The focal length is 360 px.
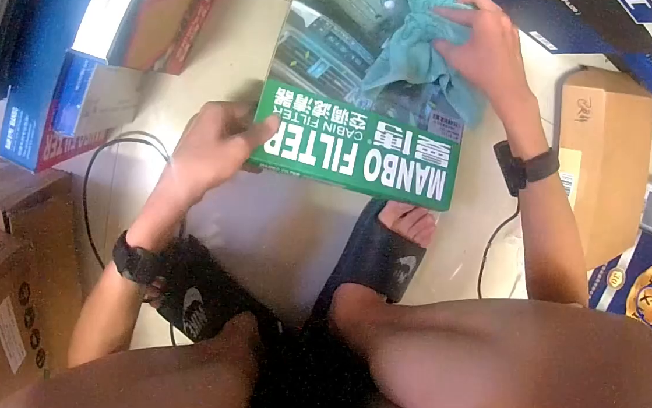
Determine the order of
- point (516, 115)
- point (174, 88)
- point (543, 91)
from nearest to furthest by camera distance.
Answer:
point (516, 115), point (174, 88), point (543, 91)

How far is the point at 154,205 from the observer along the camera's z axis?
0.290m

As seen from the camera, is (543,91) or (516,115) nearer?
(516,115)

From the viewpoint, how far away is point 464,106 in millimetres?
426

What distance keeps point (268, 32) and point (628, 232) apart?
812 millimetres

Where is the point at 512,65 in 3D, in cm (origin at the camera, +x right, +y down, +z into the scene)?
(20.2, -14.9, 33.1)

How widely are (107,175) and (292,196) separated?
27.9 cm

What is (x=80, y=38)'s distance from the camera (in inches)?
7.54

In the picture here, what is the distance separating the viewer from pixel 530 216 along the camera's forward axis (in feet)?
1.122

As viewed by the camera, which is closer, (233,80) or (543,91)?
(233,80)

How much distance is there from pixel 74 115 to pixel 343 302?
40.0 cm

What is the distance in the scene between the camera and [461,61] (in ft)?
1.168

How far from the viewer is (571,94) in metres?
0.483

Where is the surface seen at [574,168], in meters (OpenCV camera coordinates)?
(0.440, -0.059, 0.524)

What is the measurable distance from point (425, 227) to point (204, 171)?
334 millimetres

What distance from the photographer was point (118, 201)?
1.531ft

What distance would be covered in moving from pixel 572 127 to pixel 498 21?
313 mm

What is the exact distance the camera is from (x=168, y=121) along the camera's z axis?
1.449 feet

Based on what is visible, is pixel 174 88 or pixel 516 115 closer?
pixel 516 115

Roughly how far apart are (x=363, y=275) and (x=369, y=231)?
0.213ft

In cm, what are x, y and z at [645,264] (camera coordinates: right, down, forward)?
(72.6, 15.2, 56.8)

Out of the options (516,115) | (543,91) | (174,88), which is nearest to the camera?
(516,115)

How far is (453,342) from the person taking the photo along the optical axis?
0.213 metres
